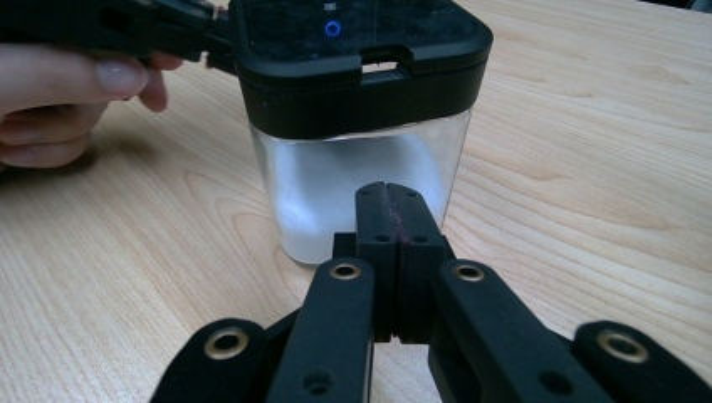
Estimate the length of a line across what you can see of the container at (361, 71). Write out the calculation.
Real span ~ 6.8 cm
Opposite edges: (252, 132), (465, 132)
Span in pixels = 465 - 252 = 213 px
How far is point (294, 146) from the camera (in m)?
0.105
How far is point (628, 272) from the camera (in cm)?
14.7
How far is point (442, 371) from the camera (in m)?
0.071
